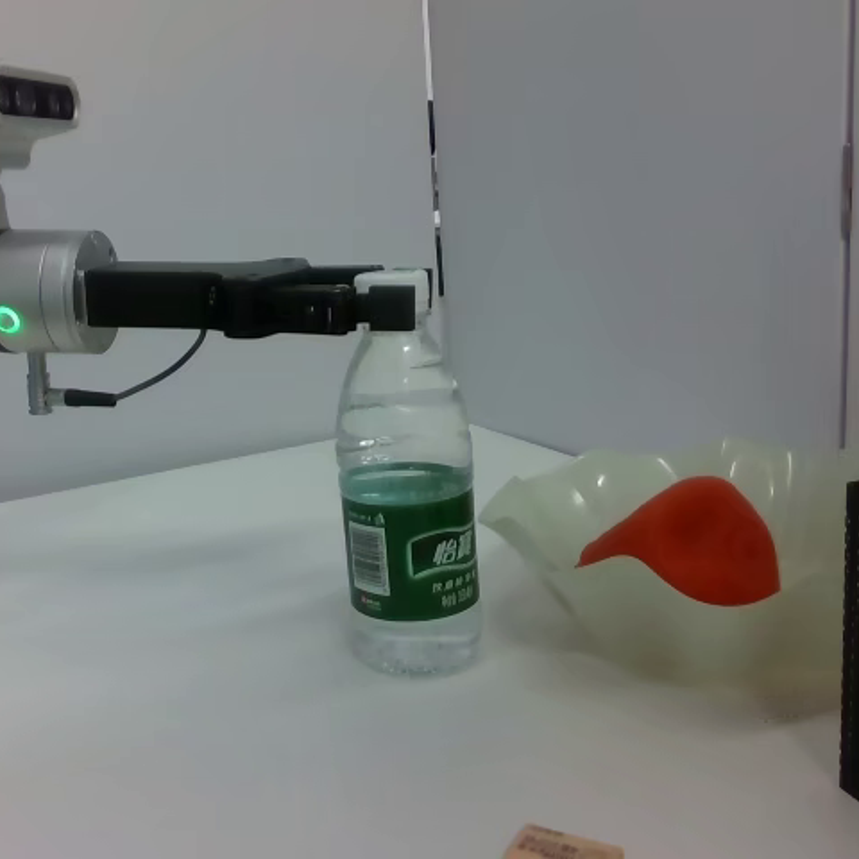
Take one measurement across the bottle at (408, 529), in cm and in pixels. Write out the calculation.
Real size ~ 17.6 cm
Opposite edges: (394, 273), (416, 673)
Size in pixels = sqrt((416 - 394)**2 + (673 - 273)**2) = 401 px
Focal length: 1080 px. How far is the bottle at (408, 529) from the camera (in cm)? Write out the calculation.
Distance = focal length * real size / size in pixels = 1080 * 17.6 / 401 = 47.4 cm
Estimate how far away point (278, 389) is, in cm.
91.7
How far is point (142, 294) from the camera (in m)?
0.485
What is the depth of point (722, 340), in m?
0.664
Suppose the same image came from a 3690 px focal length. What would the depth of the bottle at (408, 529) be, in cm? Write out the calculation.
Distance = focal length * real size / size in pixels = 3690 * 17.6 / 401 = 162.0 cm
